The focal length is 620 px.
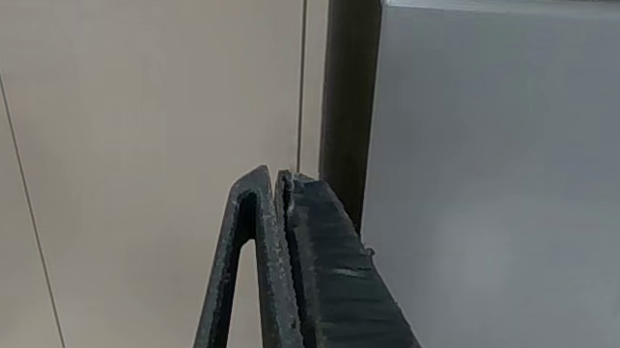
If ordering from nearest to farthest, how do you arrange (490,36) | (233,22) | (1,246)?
(490,36) → (233,22) → (1,246)

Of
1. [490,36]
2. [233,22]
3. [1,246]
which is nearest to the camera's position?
[490,36]

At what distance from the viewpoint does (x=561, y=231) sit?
460 mm

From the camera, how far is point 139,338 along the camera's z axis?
74.3 cm

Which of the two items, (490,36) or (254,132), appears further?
(254,132)

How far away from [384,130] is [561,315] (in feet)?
0.648

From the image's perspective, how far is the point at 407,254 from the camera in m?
0.496

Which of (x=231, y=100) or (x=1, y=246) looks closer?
(x=231, y=100)

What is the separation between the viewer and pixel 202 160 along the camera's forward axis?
0.593 meters

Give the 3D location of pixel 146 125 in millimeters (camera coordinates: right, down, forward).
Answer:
(-159, -46, 587)

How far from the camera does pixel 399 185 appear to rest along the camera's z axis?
471 millimetres

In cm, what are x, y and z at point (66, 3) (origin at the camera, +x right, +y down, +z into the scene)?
(-21.8, -15.2, 54.0)

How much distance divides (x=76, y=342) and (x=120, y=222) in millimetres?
234

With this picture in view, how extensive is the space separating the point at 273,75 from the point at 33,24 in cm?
23.1

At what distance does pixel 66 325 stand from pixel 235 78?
43.5 centimetres

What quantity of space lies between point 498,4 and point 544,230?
0.163m

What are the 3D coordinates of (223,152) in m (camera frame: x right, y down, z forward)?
(-0.084, -0.020, 0.585)

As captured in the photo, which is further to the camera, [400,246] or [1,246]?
[1,246]

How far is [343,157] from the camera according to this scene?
58.6 cm

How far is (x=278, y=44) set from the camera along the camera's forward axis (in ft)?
1.721

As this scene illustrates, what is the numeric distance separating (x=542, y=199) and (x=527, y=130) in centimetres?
5.2

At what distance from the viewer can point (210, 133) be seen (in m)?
0.577

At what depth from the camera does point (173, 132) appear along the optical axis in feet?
1.917
